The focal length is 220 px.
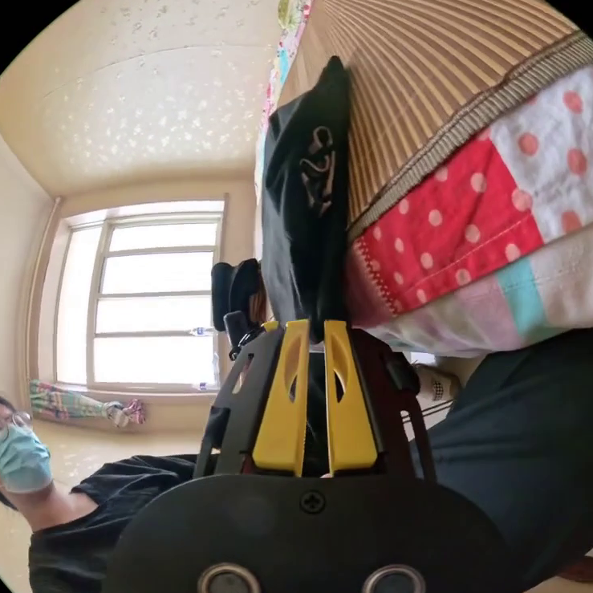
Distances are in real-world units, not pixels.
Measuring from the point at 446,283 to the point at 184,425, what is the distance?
227.4 centimetres

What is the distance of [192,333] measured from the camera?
203.5cm

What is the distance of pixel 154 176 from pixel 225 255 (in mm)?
1324

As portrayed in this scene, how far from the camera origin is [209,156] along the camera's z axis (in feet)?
6.32

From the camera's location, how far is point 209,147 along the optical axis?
1.81 metres

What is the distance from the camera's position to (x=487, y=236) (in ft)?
0.26

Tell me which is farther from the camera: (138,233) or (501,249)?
(138,233)

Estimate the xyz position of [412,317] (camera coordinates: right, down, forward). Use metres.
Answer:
(0.082, 0.013, 0.146)

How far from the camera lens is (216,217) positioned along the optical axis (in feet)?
7.67

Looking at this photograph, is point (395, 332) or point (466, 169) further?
point (395, 332)

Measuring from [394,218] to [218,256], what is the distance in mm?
2197

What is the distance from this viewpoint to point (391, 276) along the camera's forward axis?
0.15 m

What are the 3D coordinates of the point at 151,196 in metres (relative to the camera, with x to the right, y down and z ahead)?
(-1.583, -1.137, 2.091)

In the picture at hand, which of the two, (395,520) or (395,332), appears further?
(395,332)

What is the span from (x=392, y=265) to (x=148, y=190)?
2856mm

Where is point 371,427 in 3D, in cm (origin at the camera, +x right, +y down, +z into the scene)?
(2.4, 4.1, 6.1)

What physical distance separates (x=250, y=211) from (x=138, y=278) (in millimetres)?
1374

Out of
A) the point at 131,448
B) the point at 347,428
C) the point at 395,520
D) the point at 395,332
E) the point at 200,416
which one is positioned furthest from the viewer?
the point at 200,416

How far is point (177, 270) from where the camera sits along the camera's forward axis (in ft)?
7.20

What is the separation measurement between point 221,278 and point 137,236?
1955mm

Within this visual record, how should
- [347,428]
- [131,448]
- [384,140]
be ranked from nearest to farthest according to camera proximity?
[347,428]
[384,140]
[131,448]

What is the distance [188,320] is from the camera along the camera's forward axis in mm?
2099

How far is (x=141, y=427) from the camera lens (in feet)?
5.09
